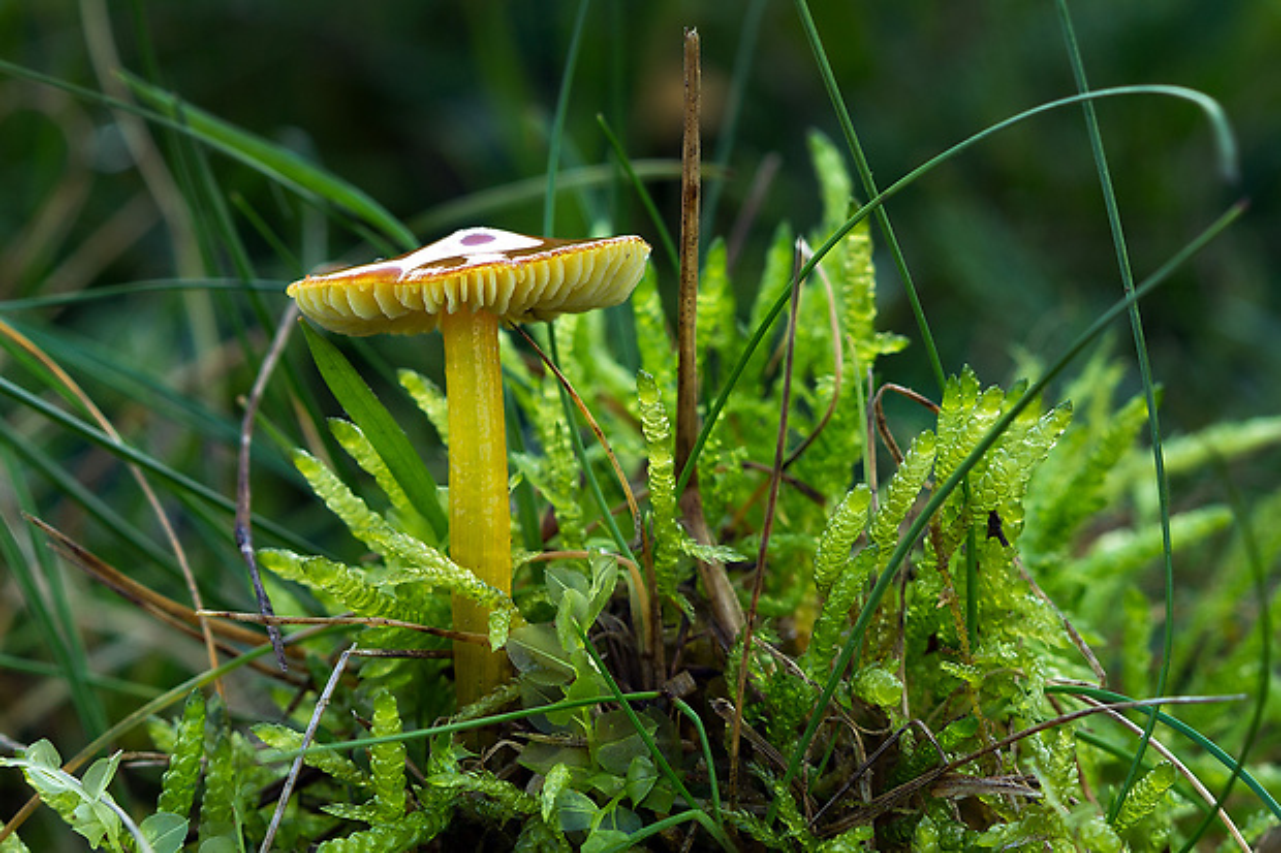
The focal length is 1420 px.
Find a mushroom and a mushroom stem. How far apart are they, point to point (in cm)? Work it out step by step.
Mushroom: at (474, 372), depth ≈ 15.5 cm
Mushroom stem: at (478, 484), depth ≈ 15.5 cm
Gap across the image ≈ 1.2 cm
Depth gap = 15.5 − 15.5 = 0.0 cm
Straight-line distance = √(gap across the image² + depth gap²) = √(1.2² + 0.0²) = 1.2 cm
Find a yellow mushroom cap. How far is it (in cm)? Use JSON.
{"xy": [474, 281], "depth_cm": 14.4}
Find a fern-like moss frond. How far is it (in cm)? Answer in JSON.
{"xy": [660, 484], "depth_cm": 15.0}
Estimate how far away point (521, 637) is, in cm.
14.7
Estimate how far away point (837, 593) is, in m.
0.146
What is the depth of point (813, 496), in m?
0.178
